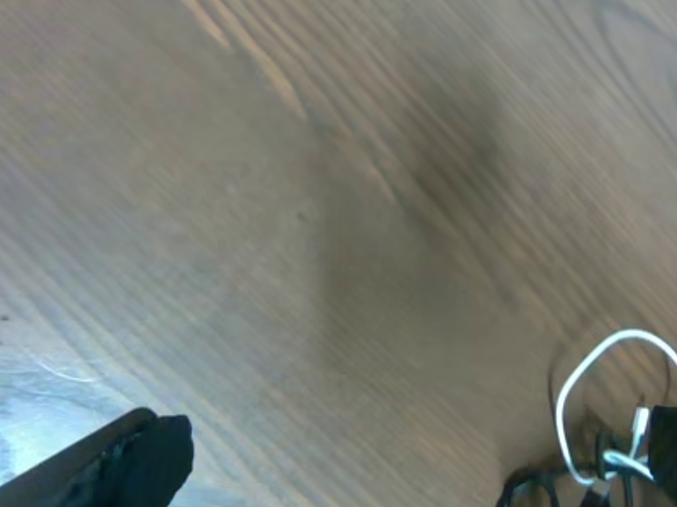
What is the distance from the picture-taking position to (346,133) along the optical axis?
13.87 inches

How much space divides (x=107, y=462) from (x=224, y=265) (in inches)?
9.67

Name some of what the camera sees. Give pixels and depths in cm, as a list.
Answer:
- wooden bench [301,161]: 34.3 cm

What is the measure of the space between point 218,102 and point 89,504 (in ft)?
0.95

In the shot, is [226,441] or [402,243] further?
[402,243]

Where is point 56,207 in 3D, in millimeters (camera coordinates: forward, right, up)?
(312, -145, 24)

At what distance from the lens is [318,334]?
1.074ft

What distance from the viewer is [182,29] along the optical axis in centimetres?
34.3

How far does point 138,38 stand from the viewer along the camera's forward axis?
0.34m

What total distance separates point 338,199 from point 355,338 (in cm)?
8.5

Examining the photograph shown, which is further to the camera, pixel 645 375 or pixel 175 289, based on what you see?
pixel 645 375

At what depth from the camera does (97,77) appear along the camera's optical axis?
0.33 m

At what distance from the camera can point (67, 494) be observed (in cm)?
7.3

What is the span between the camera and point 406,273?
0.34 metres

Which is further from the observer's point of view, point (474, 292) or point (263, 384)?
point (474, 292)

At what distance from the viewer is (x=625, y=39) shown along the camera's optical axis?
0.42 m

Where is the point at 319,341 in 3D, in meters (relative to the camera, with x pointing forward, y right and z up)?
(0.327, -0.009, -0.051)

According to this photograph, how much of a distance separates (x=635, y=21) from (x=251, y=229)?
359mm
